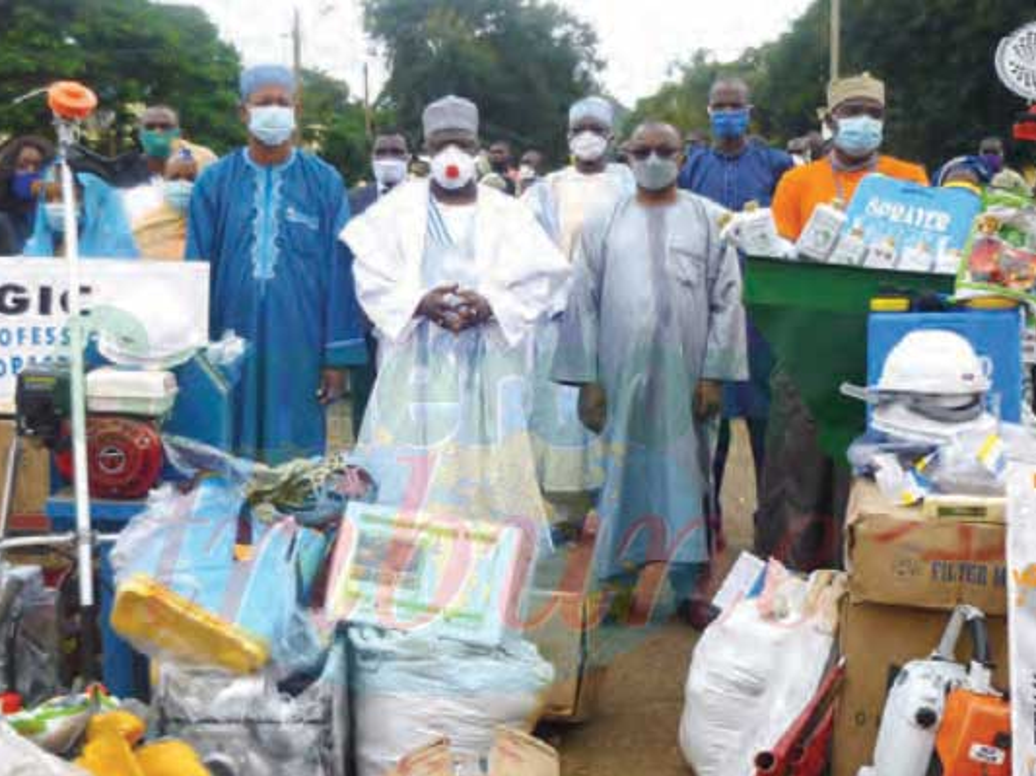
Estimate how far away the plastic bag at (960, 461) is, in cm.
418.4
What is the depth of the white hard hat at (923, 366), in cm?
446.5
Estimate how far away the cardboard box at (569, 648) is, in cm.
499.2
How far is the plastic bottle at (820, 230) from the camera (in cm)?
566.4
